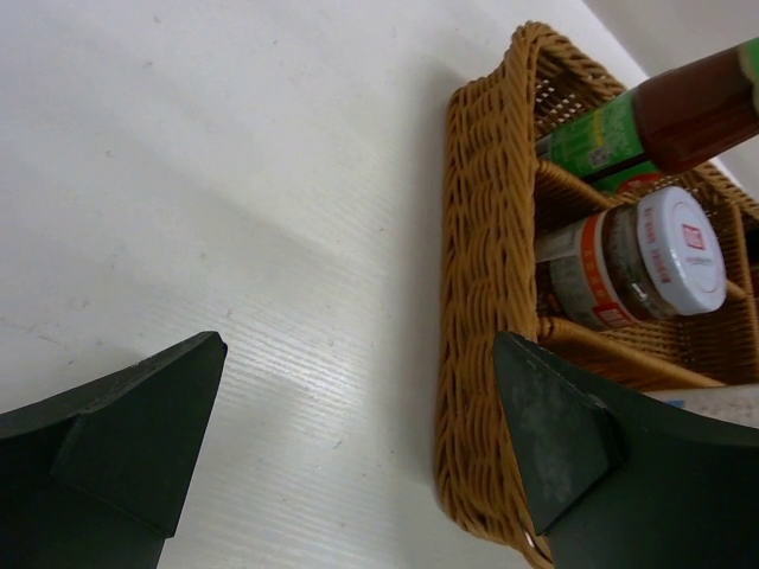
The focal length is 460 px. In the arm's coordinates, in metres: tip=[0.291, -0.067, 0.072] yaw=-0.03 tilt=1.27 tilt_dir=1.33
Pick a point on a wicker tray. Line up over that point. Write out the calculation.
Wicker tray: pixel (506, 196)
Where the gripper would land: (279, 367)
Gap right in the picture ~ 0.088 m
Gap up in the picture ~ 0.084 m
Picture right, in the arm's axes = (cos(yaw), sin(yaw)) = (cos(-0.03), sin(-0.03)) = (1.000, -0.030)
Picture up, in the arm's axes = (-sin(yaw), cos(yaw)) = (0.030, 1.000)
Move = gap right * picture right + gap up * picture up = 0.088 * (1.000, -0.030) + 0.084 * (0.030, 1.000) = (0.091, 0.081) m
Target = tip + move = (0.291, -0.067) + (0.091, 0.081) = (0.382, 0.014) m
Distance to move = sqrt(0.091**2 + 0.081**2) = 0.122 m
Lined up before the move (within 0.02 m)? 0.122 >= 0.02, so no
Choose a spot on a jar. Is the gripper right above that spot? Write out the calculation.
Jar: pixel (642, 261)
Where the gripper would land: (279, 367)
Gap right in the picture ~ 0.130 m
Gap up in the picture ~ 0.047 m
Picture right, in the arm's axes = (cos(yaw), sin(yaw)) = (cos(-0.03), sin(-0.03)) = (1.000, -0.030)
Picture up, in the arm's axes = (-sin(yaw), cos(yaw)) = (0.030, 1.000)
Move = gap right * picture right + gap up * picture up = 0.130 * (1.000, -0.030) + 0.047 * (0.030, 1.000) = (0.131, 0.043) m
Target = tip + move = (0.291, -0.067) + (0.131, 0.043) = (0.422, -0.024) m
Distance to move = sqrt(0.131**2 + 0.043**2) = 0.138 m
Lined up (within 0.02 m)? 0.138 >= 0.02, so no
